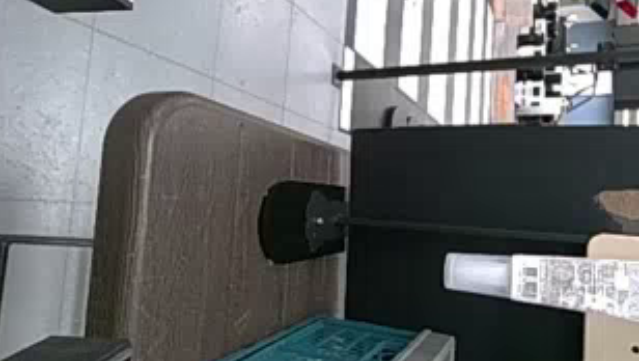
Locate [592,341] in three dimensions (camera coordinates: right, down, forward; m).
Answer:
(0.247, 0.146, 0.391)

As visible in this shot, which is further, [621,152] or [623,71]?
[623,71]

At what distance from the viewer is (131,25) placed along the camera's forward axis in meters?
1.188

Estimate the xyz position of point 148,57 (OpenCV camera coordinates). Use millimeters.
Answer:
(-460, -335, 1238)

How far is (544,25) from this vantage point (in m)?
6.090

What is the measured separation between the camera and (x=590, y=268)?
1.034 ft

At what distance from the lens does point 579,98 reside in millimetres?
6062

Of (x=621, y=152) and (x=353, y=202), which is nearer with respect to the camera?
(x=621, y=152)

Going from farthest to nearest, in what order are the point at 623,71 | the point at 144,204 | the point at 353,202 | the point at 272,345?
the point at 623,71 → the point at 353,202 → the point at 272,345 → the point at 144,204

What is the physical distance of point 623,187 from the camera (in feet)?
1.347

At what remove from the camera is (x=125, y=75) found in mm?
1180

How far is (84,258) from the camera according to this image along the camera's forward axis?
113.7cm

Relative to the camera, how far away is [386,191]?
534 millimetres

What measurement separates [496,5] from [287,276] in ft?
21.855

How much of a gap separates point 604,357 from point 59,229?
1.098 metres

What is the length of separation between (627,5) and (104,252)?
7055mm

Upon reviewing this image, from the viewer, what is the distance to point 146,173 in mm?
295

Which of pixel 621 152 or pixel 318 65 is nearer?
pixel 621 152

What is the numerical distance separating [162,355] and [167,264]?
0.202 ft

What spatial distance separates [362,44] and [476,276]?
2265 millimetres

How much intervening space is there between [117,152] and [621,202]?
437 mm

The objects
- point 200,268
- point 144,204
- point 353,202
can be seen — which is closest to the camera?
point 144,204

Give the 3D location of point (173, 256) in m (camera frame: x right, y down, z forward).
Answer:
(-0.100, 0.052, 0.317)
